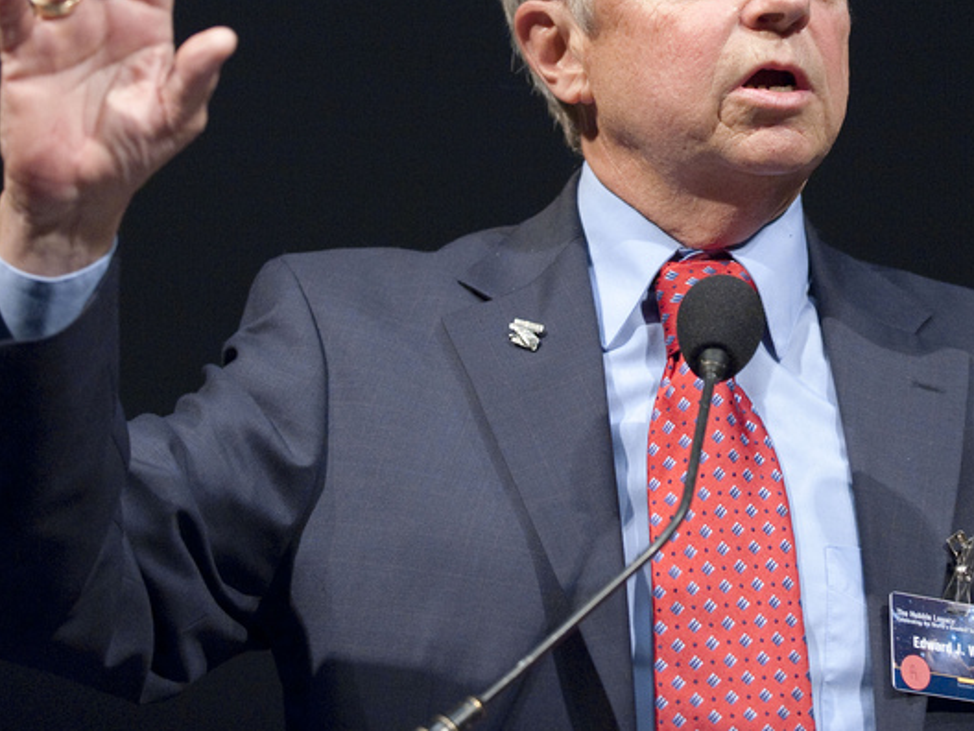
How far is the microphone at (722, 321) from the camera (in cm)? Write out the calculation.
Edge pixels: (722, 274), (722, 380)
Actual span parallel to the image plane ≈ 6.1 cm
Apparent span = 380 - 274 = 106 px
Focal length ≈ 9110 px
Depth = focal length × actual span / apparent span = 9110 × 6.1 / 106 = 524.3 cm
